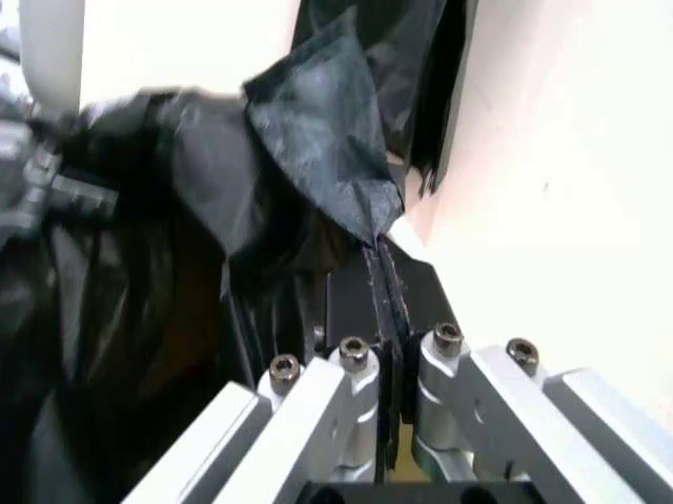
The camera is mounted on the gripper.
Query: What's the distance from my viewpoint to pixel (51, 48), in cm? A rough figure will do.
Result: 87
Query: Quick one: pixel (401, 128) or pixel (211, 61), which is farther out from the camera?
Result: pixel (211, 61)
Query: Distance between pixel (401, 128) and pixel (51, 48) please
In cm, please. A rough figure will do.
Result: 96
